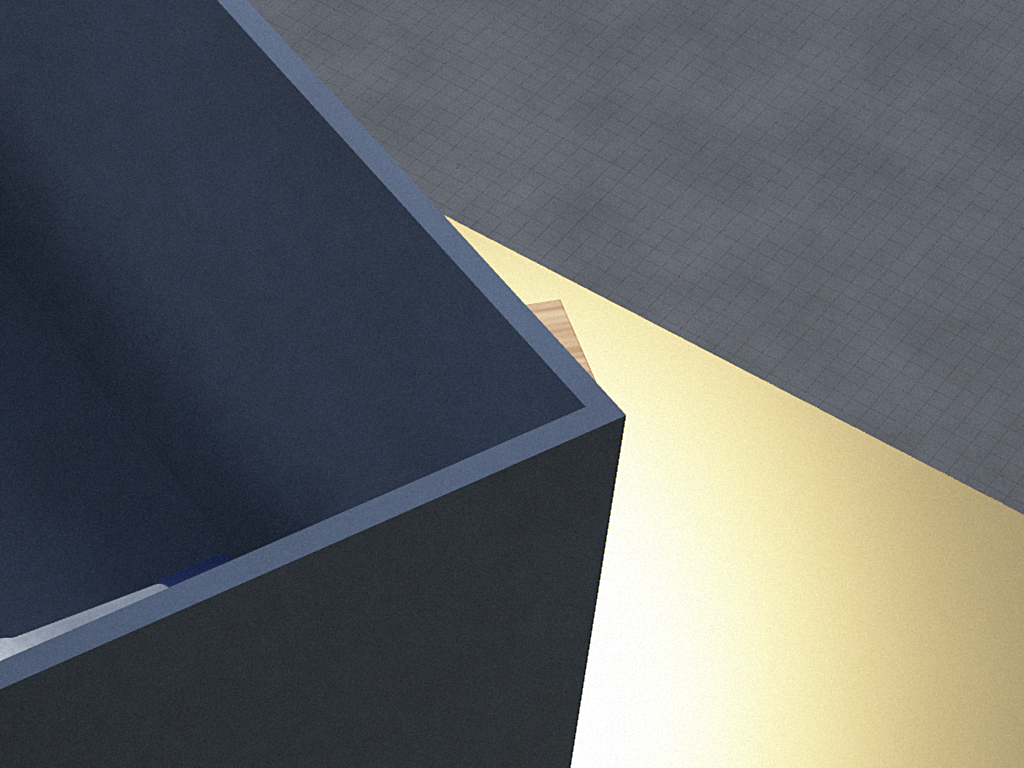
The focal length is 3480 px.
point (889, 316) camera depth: 7 ft
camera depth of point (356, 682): 2 ft
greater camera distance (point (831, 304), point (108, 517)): point (831, 304)
